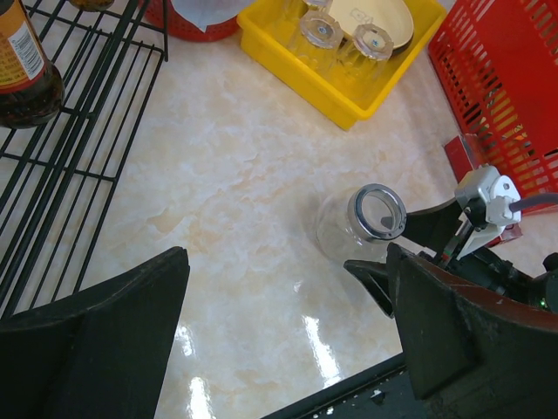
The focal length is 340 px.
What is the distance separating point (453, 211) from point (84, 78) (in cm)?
48.8

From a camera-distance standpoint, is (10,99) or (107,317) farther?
(10,99)

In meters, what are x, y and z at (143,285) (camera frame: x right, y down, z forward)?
(-0.043, 0.023, 0.104)

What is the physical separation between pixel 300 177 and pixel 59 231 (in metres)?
0.30

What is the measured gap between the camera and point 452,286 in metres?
0.10

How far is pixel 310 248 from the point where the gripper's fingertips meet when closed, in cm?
31.2

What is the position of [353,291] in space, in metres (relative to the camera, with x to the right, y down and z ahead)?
(0.093, 0.109, 0.453)

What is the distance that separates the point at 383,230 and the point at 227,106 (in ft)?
0.94

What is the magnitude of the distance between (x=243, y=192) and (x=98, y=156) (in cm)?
18.3

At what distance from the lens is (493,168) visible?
0.29 meters

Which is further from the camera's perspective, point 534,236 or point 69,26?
point 534,236

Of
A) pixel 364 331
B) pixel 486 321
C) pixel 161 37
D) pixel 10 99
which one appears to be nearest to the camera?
pixel 486 321

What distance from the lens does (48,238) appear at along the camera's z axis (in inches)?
14.46

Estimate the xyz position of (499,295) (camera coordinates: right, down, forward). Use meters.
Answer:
(0.057, 0.023, 0.089)

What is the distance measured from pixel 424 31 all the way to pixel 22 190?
2.347ft

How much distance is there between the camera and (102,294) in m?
0.09

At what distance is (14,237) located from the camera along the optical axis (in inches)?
13.99

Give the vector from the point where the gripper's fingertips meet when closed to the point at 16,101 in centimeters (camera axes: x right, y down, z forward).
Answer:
(-18.6, -9.4, 8.4)

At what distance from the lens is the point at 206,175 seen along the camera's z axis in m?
0.45

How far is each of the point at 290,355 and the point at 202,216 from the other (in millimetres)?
200

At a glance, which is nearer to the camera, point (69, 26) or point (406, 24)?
point (69, 26)

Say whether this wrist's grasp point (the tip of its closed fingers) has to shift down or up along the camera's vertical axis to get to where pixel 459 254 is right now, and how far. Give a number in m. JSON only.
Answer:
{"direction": "down", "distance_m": 0.022}

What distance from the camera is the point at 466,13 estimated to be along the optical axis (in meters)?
0.59

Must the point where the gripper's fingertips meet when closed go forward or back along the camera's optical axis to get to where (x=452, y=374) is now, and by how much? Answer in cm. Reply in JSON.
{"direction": "back", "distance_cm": 6.1}

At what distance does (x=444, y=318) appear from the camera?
92 millimetres

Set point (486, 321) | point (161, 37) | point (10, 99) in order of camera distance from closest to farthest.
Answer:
point (486, 321)
point (10, 99)
point (161, 37)

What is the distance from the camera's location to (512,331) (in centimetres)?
6.5
